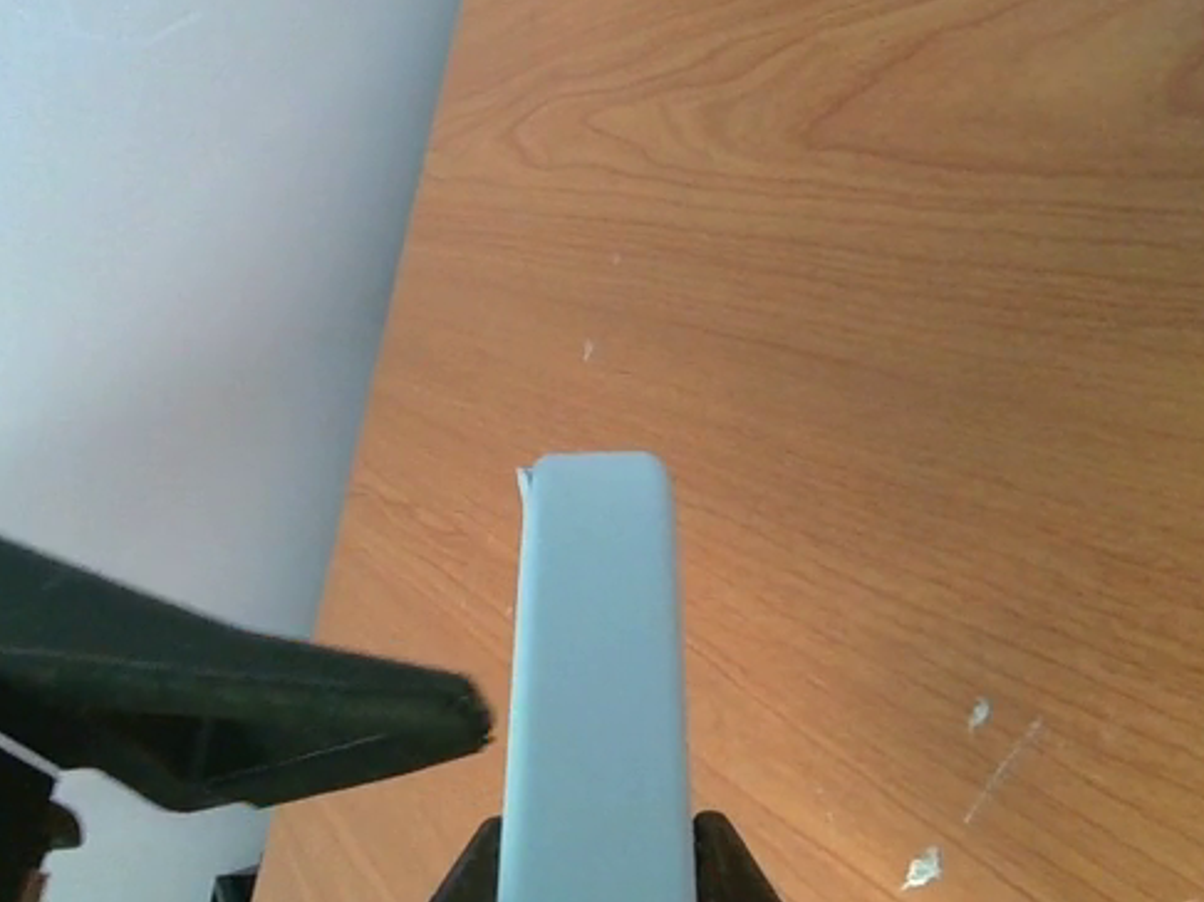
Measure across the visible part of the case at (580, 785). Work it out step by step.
Actual size ≈ 1.5 cm
Endpoints: (506, 785), (687, 785)
Apparent size = 687 − 506 = 181 px
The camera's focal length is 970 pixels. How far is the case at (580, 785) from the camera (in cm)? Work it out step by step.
Depth = focal length × actual size ÷ apparent size = 970 × 1.5 ÷ 181 = 8.0 cm
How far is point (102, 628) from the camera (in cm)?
13.1
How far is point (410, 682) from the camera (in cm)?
13.3
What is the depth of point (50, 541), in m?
0.571
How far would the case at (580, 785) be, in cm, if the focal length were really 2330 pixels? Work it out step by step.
Depth = focal length × actual size ÷ apparent size = 2330 × 1.5 ÷ 181 = 19.3 cm
